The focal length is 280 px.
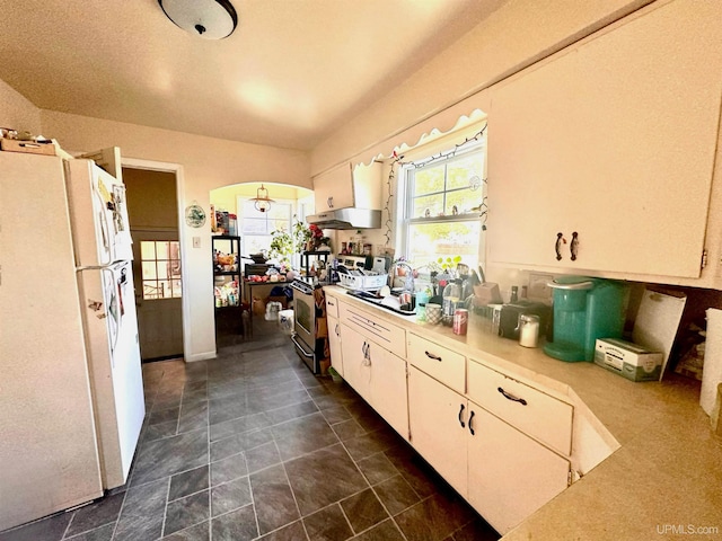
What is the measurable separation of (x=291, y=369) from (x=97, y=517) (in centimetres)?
178

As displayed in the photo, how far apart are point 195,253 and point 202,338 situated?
3.28 feet

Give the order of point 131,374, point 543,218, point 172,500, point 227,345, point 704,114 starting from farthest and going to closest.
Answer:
1. point 227,345
2. point 131,374
3. point 172,500
4. point 543,218
5. point 704,114

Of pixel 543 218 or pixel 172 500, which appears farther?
pixel 172 500

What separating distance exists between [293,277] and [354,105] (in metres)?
2.52

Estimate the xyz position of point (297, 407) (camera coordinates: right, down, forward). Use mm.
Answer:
(-538, 1157, 2393)

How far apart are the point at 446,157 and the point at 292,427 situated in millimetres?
2430

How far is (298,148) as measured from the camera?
3576 mm

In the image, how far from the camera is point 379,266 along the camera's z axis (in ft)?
9.30

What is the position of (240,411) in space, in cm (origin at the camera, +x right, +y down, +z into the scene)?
(-98, 116, 232)

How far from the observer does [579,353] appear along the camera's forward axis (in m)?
1.14

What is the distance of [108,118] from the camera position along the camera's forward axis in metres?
2.68

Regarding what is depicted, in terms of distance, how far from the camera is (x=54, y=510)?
4.71 ft

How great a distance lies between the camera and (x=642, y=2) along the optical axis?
0.96 meters

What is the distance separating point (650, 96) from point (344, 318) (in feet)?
7.07

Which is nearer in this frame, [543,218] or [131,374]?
[543,218]

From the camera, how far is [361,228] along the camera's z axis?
300 centimetres

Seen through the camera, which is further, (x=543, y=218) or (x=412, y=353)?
(x=412, y=353)

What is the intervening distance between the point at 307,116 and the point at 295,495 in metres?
2.85

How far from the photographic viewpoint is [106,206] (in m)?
1.54

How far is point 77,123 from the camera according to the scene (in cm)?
259

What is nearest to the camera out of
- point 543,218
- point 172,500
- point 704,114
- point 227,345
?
point 704,114

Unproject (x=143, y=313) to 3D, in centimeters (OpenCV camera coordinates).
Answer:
(-256, 51, 334)
